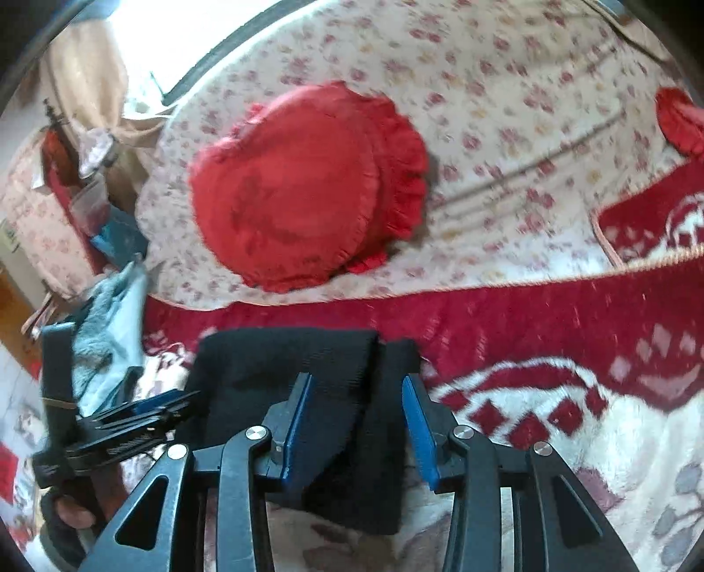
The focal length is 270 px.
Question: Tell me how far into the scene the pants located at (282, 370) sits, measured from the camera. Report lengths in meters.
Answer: Depth: 0.191 m.

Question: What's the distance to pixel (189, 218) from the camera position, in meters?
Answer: Depth: 0.591 m.

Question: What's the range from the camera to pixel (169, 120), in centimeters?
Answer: 50.7 cm from the camera.

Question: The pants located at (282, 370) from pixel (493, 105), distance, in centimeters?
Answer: Around 45.9 cm, point to point.

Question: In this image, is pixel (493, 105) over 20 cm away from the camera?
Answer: Yes

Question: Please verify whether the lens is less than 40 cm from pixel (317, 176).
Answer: Yes

